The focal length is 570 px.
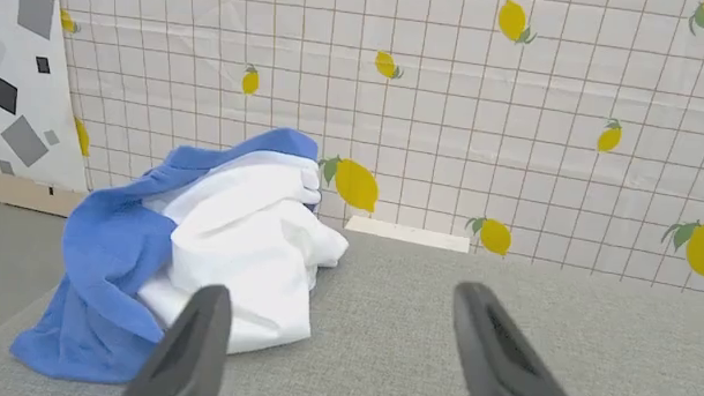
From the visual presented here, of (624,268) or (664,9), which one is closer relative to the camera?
(664,9)

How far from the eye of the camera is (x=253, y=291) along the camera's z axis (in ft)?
1.039

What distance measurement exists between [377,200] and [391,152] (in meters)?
0.091

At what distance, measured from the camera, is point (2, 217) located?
1.240 m

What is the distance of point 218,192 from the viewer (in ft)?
1.157

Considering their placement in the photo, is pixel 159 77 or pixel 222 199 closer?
pixel 222 199

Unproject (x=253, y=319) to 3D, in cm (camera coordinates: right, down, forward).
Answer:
(-5.6, 6.9, 31.4)

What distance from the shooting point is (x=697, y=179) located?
878 millimetres

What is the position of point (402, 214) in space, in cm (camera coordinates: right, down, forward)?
(9.0, 2.9, 101.4)

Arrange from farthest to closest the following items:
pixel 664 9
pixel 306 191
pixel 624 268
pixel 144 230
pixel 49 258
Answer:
pixel 49 258 > pixel 624 268 > pixel 664 9 > pixel 306 191 > pixel 144 230

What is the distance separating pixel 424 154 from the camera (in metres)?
0.965

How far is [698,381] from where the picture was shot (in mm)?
338

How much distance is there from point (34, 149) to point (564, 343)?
1.141m

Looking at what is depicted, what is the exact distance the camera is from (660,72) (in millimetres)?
840

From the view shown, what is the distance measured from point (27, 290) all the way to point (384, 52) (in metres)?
0.762

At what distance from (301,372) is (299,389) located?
14 millimetres

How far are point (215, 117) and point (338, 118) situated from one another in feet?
0.758

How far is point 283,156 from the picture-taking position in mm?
405

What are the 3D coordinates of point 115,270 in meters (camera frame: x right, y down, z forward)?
(-0.127, 0.038, 0.293)

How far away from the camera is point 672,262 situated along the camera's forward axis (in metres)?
0.931

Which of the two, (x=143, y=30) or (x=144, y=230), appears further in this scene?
(x=143, y=30)

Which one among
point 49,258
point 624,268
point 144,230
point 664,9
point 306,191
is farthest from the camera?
point 49,258

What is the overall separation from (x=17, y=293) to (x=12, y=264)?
117 mm
